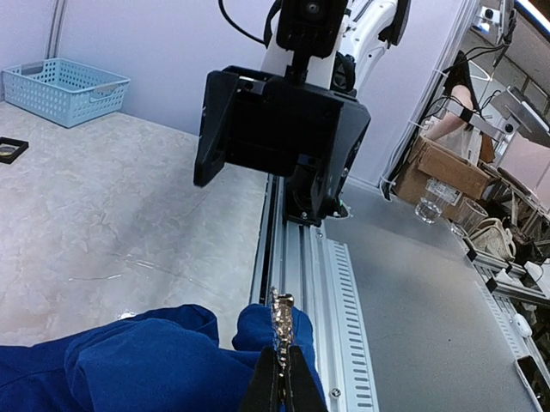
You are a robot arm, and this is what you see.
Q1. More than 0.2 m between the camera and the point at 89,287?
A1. yes

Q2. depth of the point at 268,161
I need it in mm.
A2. 208 mm

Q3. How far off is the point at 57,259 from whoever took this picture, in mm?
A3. 273 mm

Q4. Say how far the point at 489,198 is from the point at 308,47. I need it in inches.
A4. 168.6 in

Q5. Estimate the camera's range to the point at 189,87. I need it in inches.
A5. 27.0 in

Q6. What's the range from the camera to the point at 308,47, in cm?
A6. 16.5 cm

